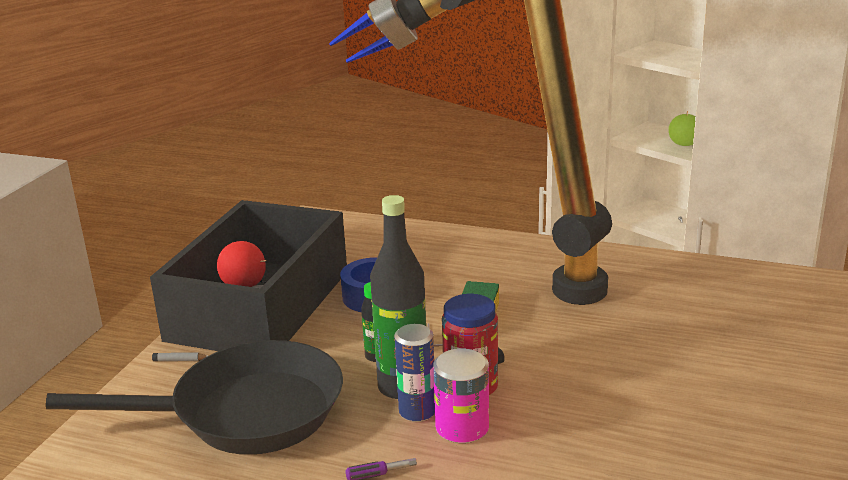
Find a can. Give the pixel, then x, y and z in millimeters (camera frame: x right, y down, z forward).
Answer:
[415, 372], at (-12, 180, 1337)

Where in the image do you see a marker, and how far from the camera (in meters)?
(177, 356), 1.532 meters

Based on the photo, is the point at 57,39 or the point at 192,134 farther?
the point at 192,134

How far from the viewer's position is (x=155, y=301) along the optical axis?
1559 millimetres

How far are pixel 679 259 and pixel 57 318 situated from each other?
75.24 inches

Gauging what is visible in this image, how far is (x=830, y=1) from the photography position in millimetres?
1973

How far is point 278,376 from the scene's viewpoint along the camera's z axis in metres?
1.486

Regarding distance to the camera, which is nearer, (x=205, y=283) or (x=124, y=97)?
(x=205, y=283)

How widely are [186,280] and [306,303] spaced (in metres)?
0.207

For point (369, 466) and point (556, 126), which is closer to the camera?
point (369, 466)

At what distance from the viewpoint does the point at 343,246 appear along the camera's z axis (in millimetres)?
1753

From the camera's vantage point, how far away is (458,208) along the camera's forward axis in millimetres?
3801

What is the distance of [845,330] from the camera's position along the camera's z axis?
61.01 inches

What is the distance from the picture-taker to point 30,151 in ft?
13.929

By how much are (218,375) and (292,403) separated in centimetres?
13.0

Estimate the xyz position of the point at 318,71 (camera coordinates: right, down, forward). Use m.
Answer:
(-0.565, -0.903, 5.268)

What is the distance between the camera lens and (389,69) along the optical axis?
5.171 meters

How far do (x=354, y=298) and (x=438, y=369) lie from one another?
37.9cm

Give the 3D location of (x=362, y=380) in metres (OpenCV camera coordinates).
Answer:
(-0.092, 0.211, 1.475)
